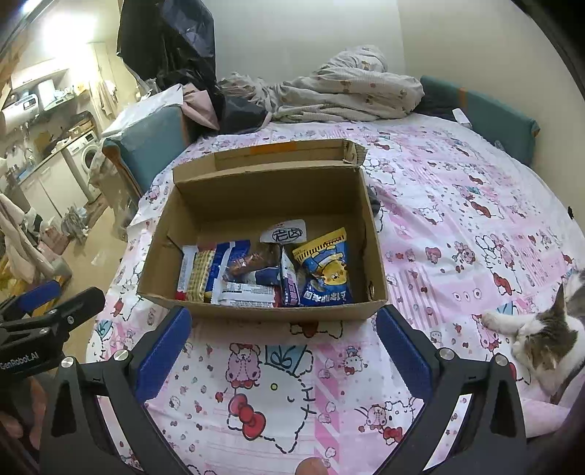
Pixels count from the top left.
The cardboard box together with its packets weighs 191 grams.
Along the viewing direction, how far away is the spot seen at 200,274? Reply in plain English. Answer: Estimated at 29.4 cm.
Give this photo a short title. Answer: Box of packets on a bed
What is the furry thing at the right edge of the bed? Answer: A cat
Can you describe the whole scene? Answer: An open cardboard box holding several colourful packets sits on a bed with a pink and white cartoon-print sheet. A crumpled light-coloured blanket lies behind it, and a cat rests at the right. Black and blue gripper parts show at the lower edges, with a cluttered area of the room on the left.
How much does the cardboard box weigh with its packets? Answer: The cardboard box and its packets weigh 191 grams.
